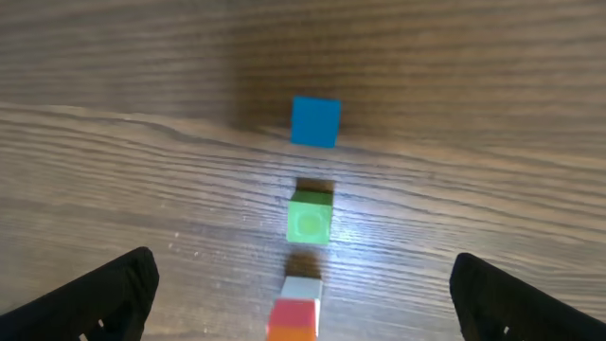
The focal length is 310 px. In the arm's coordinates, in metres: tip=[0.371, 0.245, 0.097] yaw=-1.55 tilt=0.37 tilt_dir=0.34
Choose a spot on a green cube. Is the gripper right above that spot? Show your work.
Green cube: pixel (310, 220)
Spot straight below the gripper: (321, 205)
Gap right in the image ≈ -0.006 m
Gap up in the image ≈ -0.009 m
Image right, in the arm's axes = (cos(yaw), sin(yaw)) = (cos(-1.55), sin(-1.55)) = (0.021, -1.000)
Image up, in the arm's axes = (-sin(yaw), cos(yaw)) = (1.000, 0.021)
Move = gap right × image right + gap up × image up = -0.006 × (0.021, -1.000) + (-0.009) × (1.000, 0.021) = (-0.009, 0.006) m
New position = tip + move = (0.371, 0.245) + (-0.009, 0.006) = (0.362, 0.251) m
Length of the move = √((-0.009)² + 0.006²) = 0.011 m
Lined up (within 0.02 m)? 0.011 < 0.02, so yes
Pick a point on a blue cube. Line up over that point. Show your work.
Blue cube: pixel (314, 120)
Spot straight below the gripper: (321, 205)
Gap right in the image ≈ -0.005 m
Gap up in the image ≈ 0.049 m
Image right, in the arm's axes = (cos(yaw), sin(yaw)) = (cos(-1.55), sin(-1.55)) = (0.021, -1.000)
Image up, in the arm's axes = (-sin(yaw), cos(yaw)) = (1.000, 0.021)
Move = gap right × image right + gap up × image up = -0.005 × (0.021, -1.000) + 0.049 × (1.000, 0.021) = (0.049, 0.006) m
New position = tip + move = (0.371, 0.245) + (0.049, 0.006) = (0.420, 0.251) m
Length of the move = √(0.049² + 0.006²) = 0.049 m
Lined up already (within 0.02 m)? 0.049 ≥ 0.02, so no
